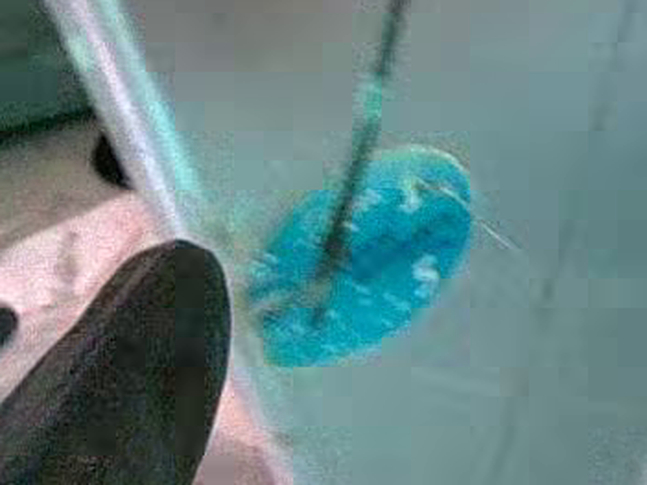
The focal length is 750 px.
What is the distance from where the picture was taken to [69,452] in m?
0.07

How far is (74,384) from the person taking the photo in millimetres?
72

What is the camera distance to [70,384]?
72 mm

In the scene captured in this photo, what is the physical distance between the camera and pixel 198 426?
0.282 feet

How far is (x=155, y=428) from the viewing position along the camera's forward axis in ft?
0.25

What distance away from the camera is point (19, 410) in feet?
0.23

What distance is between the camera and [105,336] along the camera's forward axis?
0.08 meters

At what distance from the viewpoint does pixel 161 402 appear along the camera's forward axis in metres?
0.08
